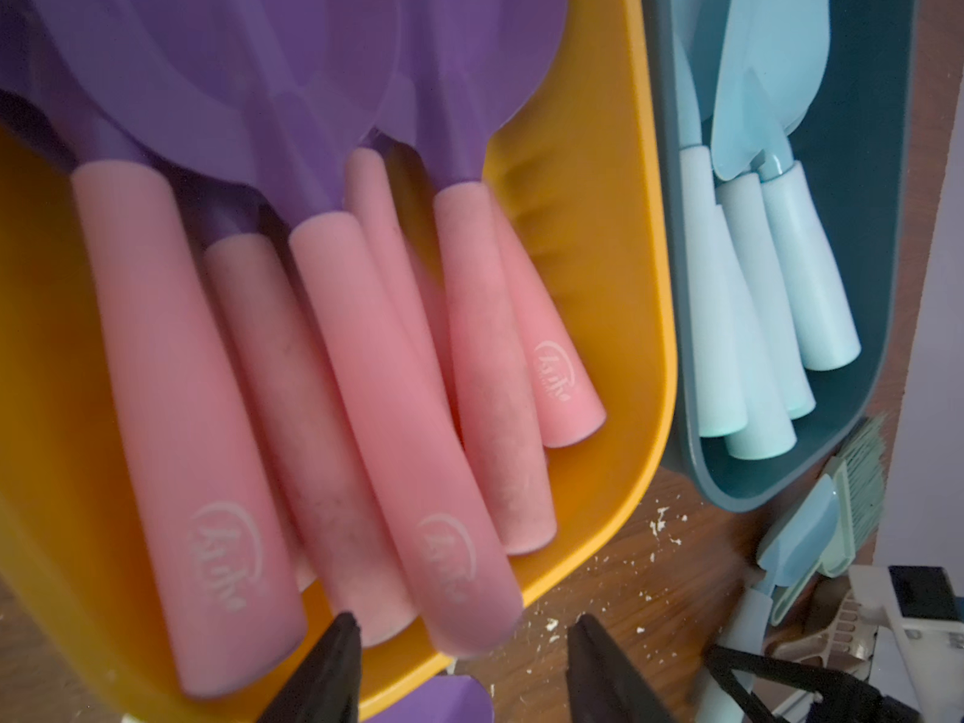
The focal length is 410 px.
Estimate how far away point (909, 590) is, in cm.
24.8
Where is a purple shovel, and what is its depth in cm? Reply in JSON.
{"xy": [247, 82], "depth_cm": 9.6}
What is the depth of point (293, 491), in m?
0.10
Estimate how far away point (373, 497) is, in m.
0.10
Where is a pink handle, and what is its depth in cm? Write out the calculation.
Location: (133, 260)
Opposite edges: (124, 162), (250, 681)
Size in the image = sqrt((250 - 124)**2 + (681 - 162)**2) = 534 px
Real size ~ 10.4 cm
Distance = focal length * real size / size in the image = 410 * 10.4 / 534 = 8.0 cm
